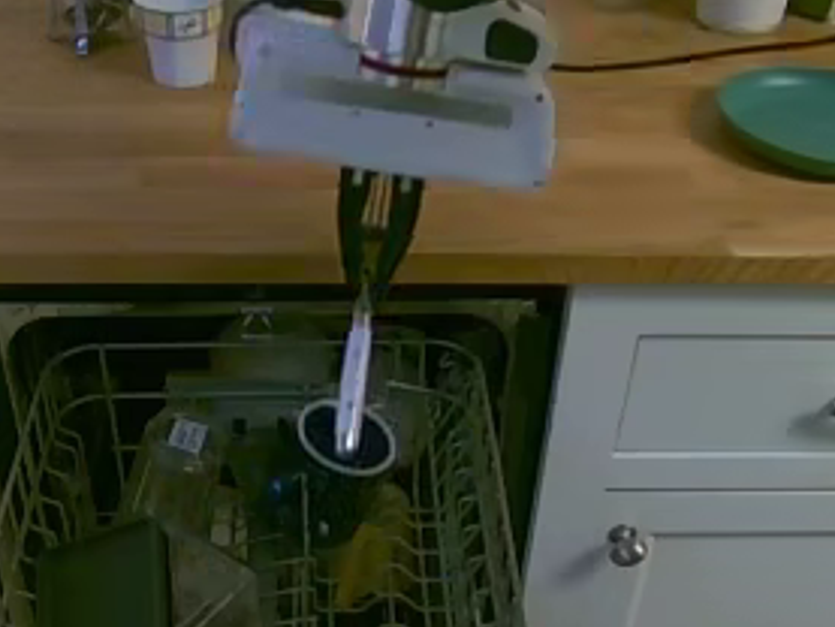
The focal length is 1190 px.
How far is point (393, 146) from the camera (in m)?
0.736
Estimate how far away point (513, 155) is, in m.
0.730
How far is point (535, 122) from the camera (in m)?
0.716
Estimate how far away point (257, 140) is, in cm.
74.3
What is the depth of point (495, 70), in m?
0.694
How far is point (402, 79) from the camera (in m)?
0.704
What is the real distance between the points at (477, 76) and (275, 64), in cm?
12.1
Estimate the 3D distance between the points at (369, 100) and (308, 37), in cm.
5.2
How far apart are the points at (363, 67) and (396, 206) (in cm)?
9.2
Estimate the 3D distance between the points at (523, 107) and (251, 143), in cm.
16.7
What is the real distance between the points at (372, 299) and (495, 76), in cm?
16.8
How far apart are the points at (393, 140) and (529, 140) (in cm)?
8.2
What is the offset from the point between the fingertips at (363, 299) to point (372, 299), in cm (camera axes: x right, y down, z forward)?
0.5, 0.1, -1.3
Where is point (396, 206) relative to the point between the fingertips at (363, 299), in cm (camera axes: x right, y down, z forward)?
1.9, -5.7, -4.4
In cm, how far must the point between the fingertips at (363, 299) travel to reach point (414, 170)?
10.3
